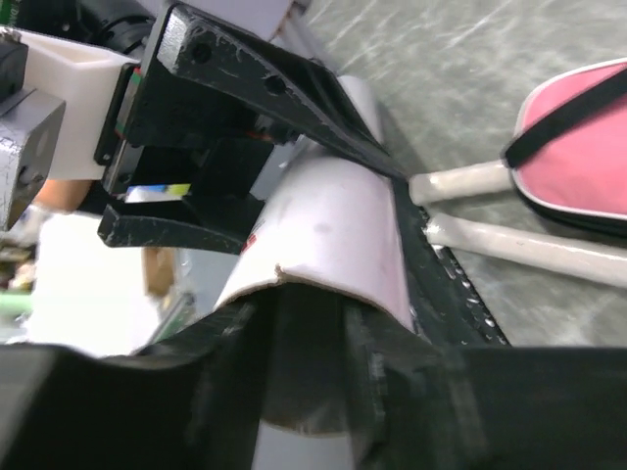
Can you tell me the distance from the gripper's fingers to the pink racket bag at column 564, row 157?
A) 21.0 centimetres
B) 12.9 centimetres
A
Need the left-right offset of the white tube at column 593, row 261 wrt the fingertips.
A) 18.5 centimetres left
B) 18.5 centimetres right
B
fingertips to the white tube at column 593, row 261, forward component along the gripper's pointing direction only?
A) 1.5 centimetres
B) 6.7 centimetres
C) 2.5 centimetres
D) 4.1 centimetres
B
